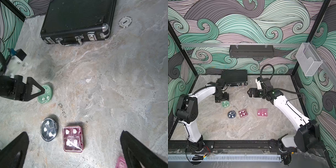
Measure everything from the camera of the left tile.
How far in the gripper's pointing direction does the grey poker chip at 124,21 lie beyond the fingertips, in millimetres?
Around 322 millimetres
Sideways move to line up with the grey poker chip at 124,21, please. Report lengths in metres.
Right: 0.183 metres
